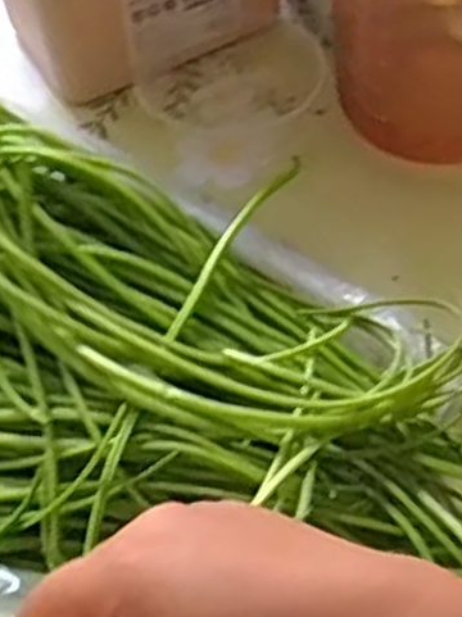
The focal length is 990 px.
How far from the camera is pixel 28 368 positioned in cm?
45.1

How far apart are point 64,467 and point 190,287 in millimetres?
105

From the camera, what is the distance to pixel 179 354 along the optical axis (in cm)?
44.8

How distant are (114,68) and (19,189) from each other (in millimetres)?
149

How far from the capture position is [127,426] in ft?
1.403

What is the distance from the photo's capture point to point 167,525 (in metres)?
0.324

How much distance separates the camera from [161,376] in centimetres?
43.9

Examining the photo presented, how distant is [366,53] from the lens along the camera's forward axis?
530mm

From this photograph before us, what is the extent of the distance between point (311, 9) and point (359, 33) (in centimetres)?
11.6

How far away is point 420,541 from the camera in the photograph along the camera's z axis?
0.403 metres

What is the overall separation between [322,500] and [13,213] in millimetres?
208

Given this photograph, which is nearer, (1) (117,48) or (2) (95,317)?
(2) (95,317)

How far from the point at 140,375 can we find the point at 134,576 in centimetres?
13.8

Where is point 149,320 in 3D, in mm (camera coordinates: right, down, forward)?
(-37, 6, 466)

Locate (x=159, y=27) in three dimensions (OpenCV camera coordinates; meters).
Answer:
(-0.042, -0.170, 0.613)

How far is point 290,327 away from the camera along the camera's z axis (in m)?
0.476

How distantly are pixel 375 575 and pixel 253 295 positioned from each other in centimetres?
20.3

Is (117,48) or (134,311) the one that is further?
(117,48)

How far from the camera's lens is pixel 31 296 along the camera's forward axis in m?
0.458

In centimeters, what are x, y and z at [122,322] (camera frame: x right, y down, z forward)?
(-4.8, 0.7, 45.6)
